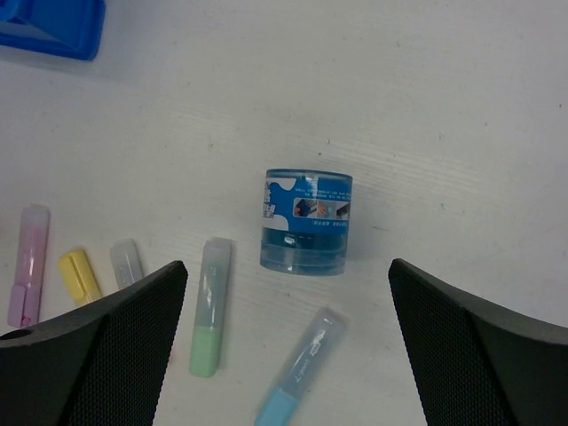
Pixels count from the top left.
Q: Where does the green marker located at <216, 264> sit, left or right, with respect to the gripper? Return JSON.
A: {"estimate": "left"}
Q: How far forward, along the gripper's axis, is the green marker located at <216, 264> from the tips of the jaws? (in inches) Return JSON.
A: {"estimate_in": 3.2}
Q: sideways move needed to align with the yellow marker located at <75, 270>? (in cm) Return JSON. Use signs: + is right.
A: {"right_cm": -19.7}
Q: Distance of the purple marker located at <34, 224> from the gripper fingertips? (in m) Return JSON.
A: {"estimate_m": 0.302}
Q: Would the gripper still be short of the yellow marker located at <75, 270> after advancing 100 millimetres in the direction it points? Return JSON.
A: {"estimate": false}
